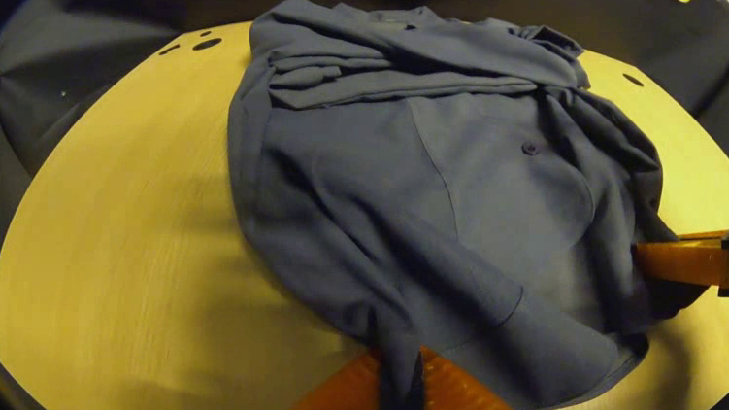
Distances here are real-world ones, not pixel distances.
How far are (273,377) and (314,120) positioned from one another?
214 millimetres

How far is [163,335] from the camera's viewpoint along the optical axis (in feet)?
0.463

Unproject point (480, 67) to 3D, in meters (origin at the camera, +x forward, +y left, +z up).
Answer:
(0.267, -0.110, 0.158)

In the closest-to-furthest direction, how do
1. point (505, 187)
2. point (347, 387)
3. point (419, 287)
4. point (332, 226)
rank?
point (347, 387), point (419, 287), point (332, 226), point (505, 187)

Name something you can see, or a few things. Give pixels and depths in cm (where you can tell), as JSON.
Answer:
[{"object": "yellow worktop", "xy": [114, 250]}, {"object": "grey button-up shirt", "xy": [424, 182], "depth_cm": 20.4}]

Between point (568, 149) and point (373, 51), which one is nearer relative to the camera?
point (568, 149)

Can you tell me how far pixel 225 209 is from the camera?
201 mm

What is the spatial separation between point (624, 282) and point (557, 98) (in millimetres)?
220

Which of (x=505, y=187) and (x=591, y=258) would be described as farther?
(x=505, y=187)

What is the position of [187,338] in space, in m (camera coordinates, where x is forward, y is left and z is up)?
(0.141, 0.104, -0.083)

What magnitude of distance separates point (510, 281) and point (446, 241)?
39 millimetres

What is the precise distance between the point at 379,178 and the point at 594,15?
62.2 cm

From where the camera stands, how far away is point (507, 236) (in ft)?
0.573

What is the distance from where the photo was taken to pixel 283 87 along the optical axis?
0.264m

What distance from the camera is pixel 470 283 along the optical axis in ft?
0.439

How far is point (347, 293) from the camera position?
147mm

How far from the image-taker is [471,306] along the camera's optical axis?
0.130m

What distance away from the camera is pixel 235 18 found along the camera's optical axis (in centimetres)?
48.7
